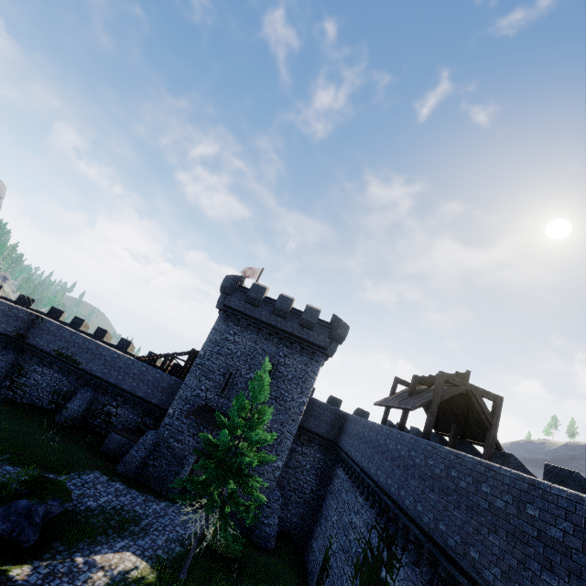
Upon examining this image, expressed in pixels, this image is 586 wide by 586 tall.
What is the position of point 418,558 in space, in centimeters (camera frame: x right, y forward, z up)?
(418, 973, -884)

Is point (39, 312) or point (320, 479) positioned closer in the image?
point (320, 479)

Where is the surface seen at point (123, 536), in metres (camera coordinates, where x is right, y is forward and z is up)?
(-8.75, 15.09, -12.52)

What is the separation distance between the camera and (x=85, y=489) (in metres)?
17.2

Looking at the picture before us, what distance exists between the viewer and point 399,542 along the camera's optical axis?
35.8ft

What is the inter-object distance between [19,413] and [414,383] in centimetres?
2975

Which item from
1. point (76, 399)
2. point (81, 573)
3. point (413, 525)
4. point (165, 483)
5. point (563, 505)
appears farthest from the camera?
point (76, 399)

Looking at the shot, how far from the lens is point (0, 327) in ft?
86.9

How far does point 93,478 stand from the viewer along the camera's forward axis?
18.5m

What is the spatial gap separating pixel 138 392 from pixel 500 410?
2692cm

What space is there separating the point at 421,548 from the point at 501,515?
448 cm

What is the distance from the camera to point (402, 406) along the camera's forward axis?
14.8m

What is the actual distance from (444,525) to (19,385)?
34.4 meters

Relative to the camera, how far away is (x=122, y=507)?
17203 millimetres

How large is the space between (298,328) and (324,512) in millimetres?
13846

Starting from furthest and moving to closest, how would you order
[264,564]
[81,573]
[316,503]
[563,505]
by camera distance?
[316,503] → [264,564] → [81,573] → [563,505]

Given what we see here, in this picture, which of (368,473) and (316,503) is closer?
(368,473)

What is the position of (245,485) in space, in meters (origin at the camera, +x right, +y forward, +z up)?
(-2.37, 14.70, -9.67)

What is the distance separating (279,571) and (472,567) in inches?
626

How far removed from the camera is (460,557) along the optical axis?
7.55 metres

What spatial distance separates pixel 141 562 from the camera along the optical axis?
45.0ft

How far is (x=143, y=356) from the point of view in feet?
92.8

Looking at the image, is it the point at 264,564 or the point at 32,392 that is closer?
the point at 264,564
